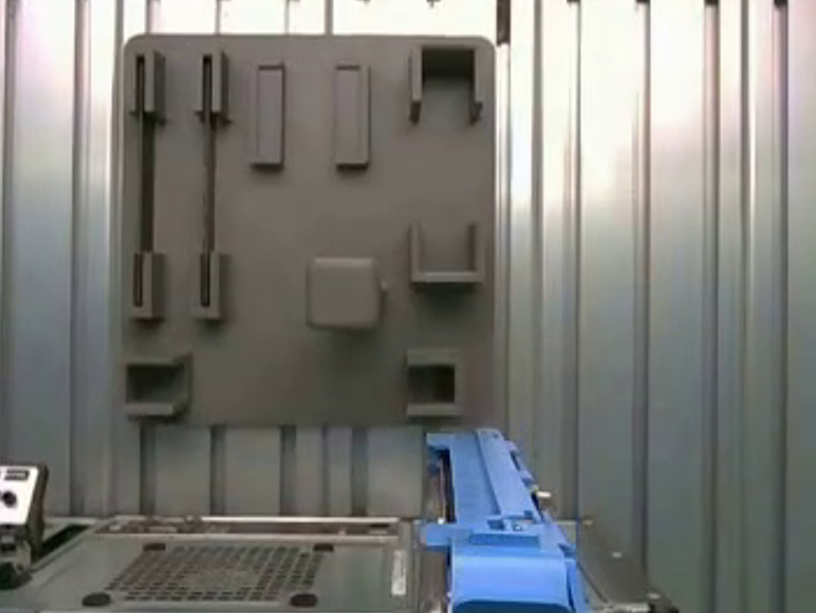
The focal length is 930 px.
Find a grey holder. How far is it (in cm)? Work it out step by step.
Position in the image: (311, 173)
Edge pixels: (308, 38), (308, 423)
Span in the image = 423 - 38 = 385 px
Actual span ≈ 21.4 cm
Distance from the camera = focal length × actual span / span in the image = 930 × 21.4 / 385 = 51.7 cm
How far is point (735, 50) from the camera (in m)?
0.53
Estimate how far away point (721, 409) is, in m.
0.52
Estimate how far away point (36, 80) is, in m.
0.52
